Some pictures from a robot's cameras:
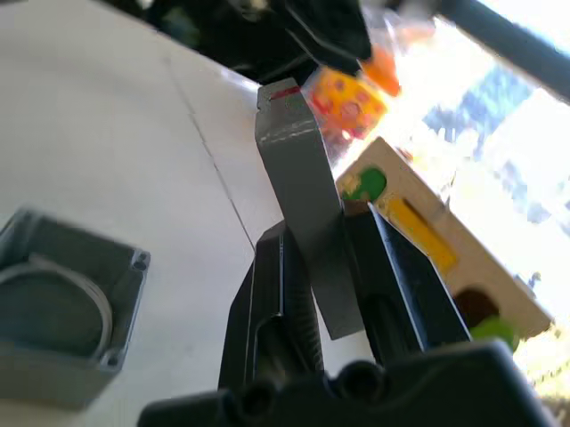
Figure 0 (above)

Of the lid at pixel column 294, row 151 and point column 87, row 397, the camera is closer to the lid at pixel column 294, row 151.
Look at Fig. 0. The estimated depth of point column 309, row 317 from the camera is 7.2 centimetres.
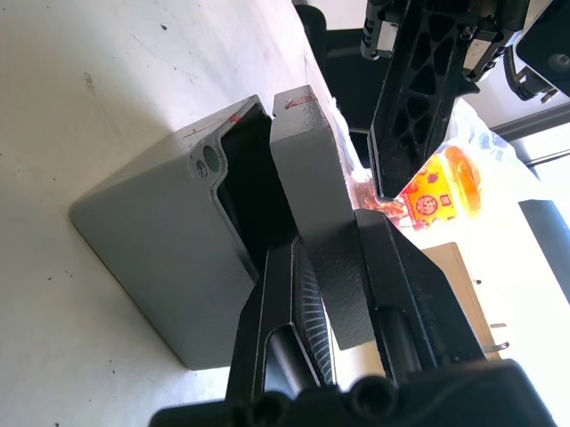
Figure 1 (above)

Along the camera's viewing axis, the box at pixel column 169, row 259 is 9.4 centimetres out.
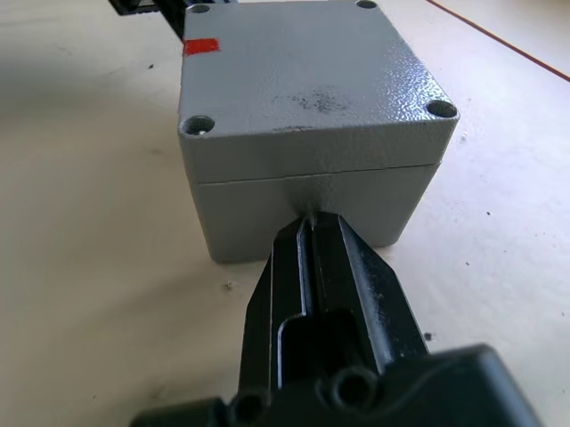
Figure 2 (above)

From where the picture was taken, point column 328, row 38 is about 11.5 centimetres away.
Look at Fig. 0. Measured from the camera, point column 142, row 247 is 22.7 centimetres away.
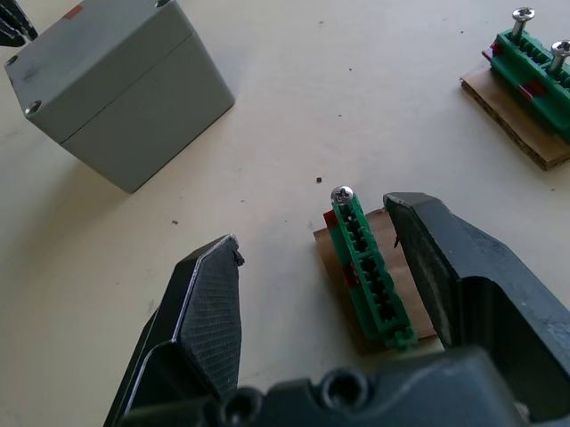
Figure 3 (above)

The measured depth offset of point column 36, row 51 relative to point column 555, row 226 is 5.8 centimetres.
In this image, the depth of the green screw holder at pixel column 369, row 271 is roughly 10.8 centimetres.
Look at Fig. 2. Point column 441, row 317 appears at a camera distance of 11.6 centimetres.
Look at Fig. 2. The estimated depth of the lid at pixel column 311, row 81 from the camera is 9.6 centimetres.
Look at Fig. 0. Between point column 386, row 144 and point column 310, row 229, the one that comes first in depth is point column 310, row 229.
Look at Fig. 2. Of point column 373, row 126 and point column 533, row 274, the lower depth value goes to point column 373, row 126.
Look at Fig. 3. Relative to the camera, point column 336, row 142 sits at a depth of 15.4 centimetres.
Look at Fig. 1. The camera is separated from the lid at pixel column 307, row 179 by 8.7 centimetres.
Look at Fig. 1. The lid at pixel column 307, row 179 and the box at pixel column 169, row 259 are 4.3 centimetres apart.
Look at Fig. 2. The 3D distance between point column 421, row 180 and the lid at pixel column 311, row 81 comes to 4.2 centimetres.
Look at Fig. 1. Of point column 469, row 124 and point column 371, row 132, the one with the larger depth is point column 469, row 124.
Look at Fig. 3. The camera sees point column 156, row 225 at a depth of 17.1 centimetres.
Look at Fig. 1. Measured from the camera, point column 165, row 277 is 9.6 centimetres away.
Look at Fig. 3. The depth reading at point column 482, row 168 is 12.6 centimetres.
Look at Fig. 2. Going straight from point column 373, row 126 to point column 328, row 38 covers 4.9 centimetres.
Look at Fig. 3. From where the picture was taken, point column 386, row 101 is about 15.3 centimetres away.
